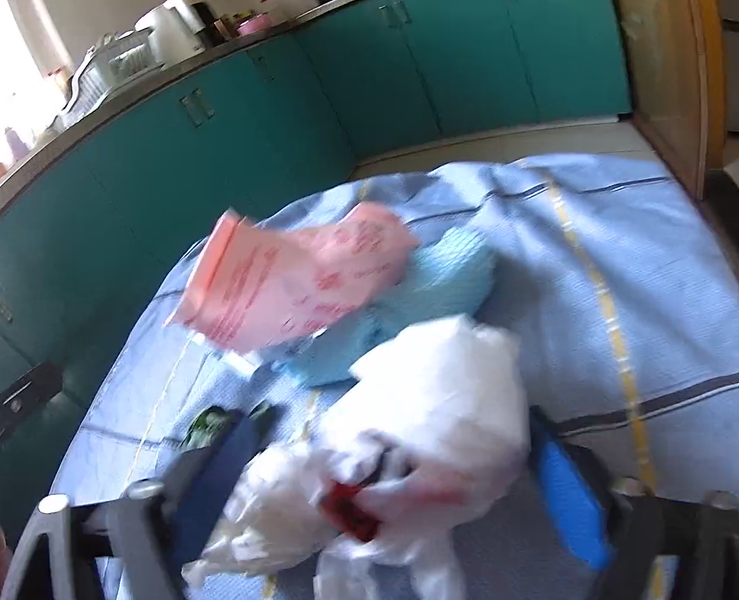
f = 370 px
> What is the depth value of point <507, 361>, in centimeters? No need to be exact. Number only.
10
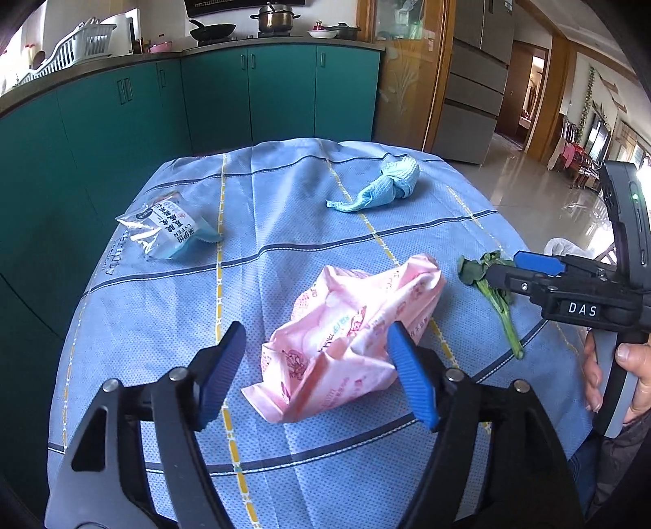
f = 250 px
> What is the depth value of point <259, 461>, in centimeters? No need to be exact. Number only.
11
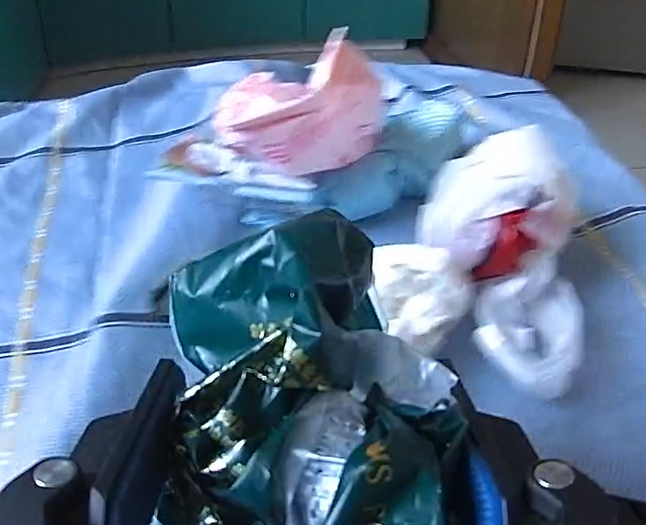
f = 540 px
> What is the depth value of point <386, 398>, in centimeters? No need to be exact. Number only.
10
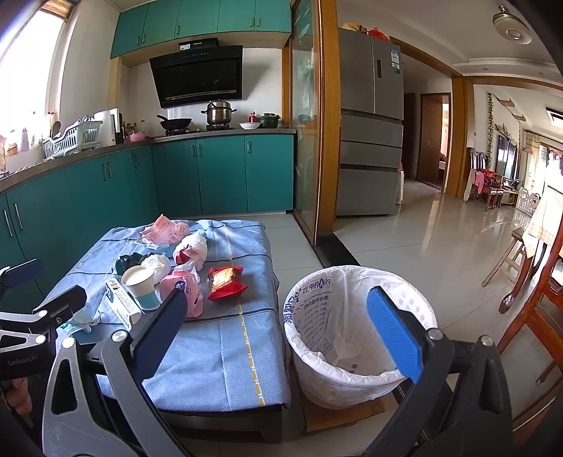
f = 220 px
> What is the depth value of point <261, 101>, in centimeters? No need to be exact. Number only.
205
